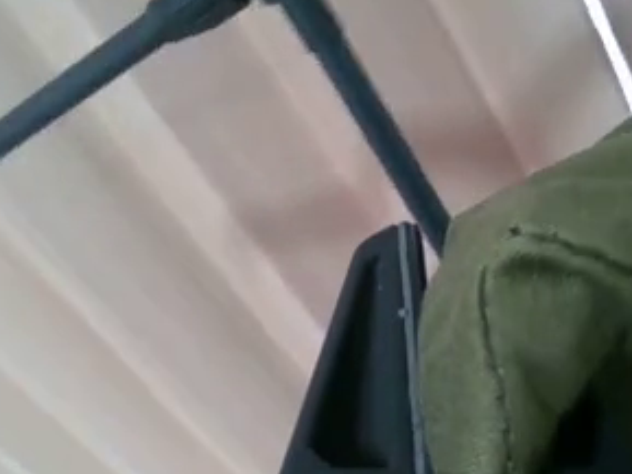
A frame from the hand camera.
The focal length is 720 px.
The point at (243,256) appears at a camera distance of 30.9 inches.
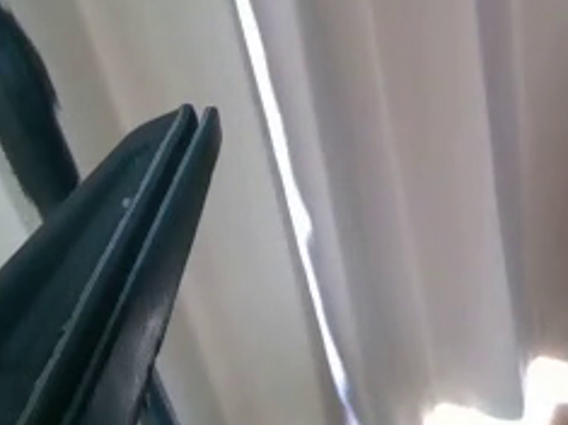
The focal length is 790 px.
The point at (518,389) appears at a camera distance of 40.3 inches.
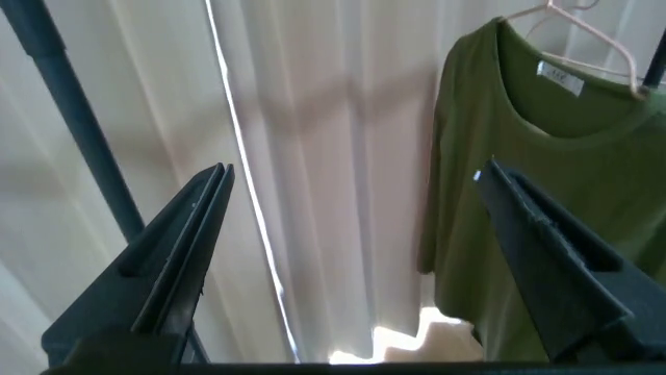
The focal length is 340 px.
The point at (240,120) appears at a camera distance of 20.5 inches.
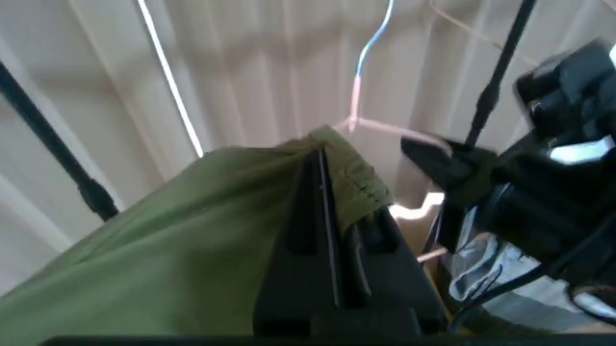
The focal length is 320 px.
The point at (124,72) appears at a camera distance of 23.8 inches.
